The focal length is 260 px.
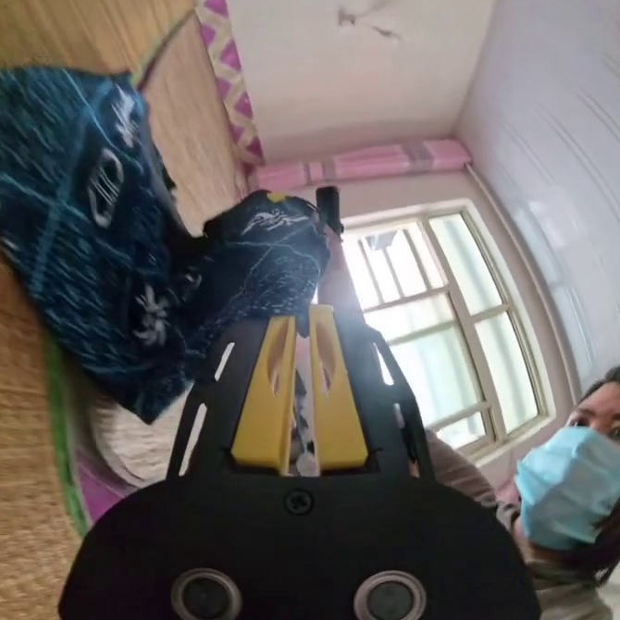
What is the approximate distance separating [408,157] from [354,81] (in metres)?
0.884

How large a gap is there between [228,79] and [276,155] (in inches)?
36.48

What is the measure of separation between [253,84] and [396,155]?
4.778 feet

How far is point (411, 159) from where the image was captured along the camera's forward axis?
85.75 inches

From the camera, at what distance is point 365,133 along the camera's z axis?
222.6cm

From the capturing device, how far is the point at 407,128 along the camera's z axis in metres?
2.216

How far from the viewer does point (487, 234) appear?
2157 mm

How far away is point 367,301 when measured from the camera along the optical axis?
2186 millimetres

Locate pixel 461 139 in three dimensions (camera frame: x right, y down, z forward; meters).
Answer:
(1.730, -1.924, 2.282)

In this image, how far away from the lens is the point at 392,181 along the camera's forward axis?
231.7 centimetres

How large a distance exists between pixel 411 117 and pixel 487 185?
3.507 ft

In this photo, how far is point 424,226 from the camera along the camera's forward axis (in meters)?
2.315

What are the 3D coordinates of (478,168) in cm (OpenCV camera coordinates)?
(182.8, -150.4, 221.2)

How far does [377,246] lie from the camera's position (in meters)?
2.368

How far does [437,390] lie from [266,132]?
2.707m

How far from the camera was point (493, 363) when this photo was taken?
198.3 cm

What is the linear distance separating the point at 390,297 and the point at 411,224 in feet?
2.682

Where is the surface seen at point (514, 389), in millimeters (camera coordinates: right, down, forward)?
(1869, 741, 1897)
